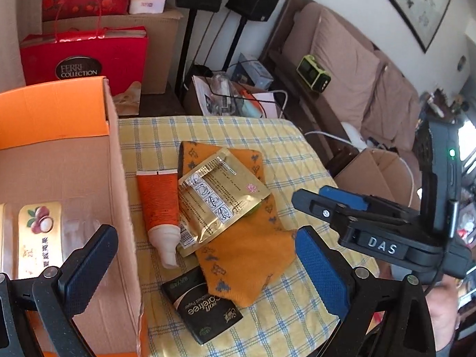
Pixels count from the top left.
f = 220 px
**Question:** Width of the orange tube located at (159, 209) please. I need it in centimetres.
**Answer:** Looks like 3.8 centimetres.

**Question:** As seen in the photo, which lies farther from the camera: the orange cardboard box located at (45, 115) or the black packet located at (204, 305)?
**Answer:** My answer is the orange cardboard box.

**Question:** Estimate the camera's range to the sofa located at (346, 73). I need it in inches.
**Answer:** Roughly 30.6 inches from the viewpoint.

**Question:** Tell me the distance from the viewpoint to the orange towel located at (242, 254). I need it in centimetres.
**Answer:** The camera is 19.6 centimetres from the orange towel located at (242, 254).

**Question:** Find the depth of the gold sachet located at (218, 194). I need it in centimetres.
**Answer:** The depth is 24.6 centimetres.

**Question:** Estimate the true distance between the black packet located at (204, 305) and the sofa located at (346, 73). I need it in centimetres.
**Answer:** 105.6 centimetres

